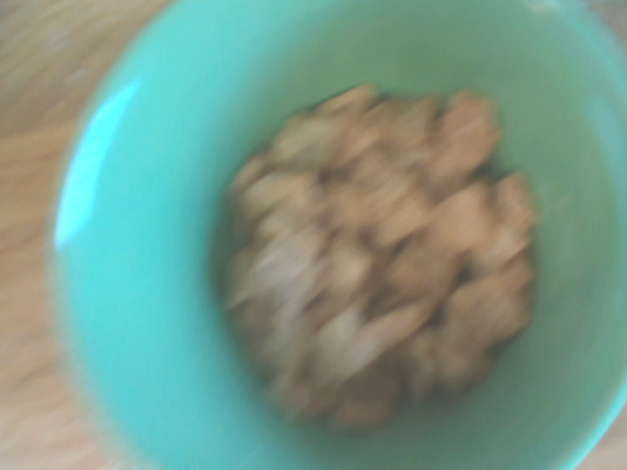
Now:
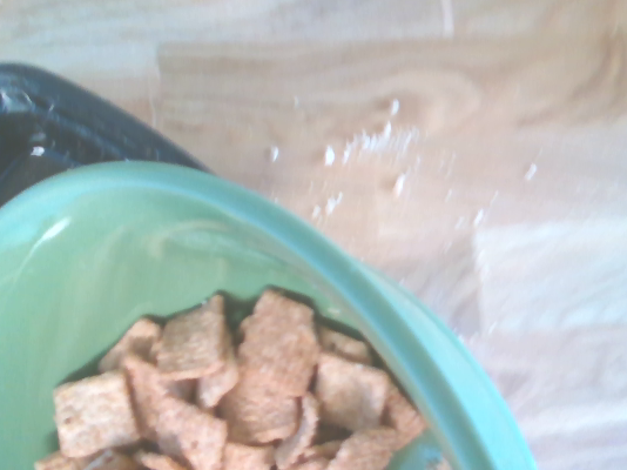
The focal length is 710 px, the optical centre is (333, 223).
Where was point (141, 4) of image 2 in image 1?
out of view
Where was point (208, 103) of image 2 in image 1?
out of view
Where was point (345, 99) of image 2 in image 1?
out of view
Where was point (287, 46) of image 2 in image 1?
out of view
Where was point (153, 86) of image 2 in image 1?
out of view
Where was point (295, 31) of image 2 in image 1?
out of view
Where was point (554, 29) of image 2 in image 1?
out of view
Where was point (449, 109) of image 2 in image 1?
out of view
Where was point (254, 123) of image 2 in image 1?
out of view
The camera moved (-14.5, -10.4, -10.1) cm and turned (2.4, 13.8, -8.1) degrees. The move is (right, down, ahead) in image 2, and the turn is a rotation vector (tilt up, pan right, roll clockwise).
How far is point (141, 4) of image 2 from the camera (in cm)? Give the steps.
Same point in image 1: out of view, so can't triangulate
Estimated depth ≈ 34.5 cm
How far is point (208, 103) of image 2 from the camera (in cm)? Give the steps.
Same point in image 1: out of view, so can't triangulate
Estimated depth ≈ 34.4 cm
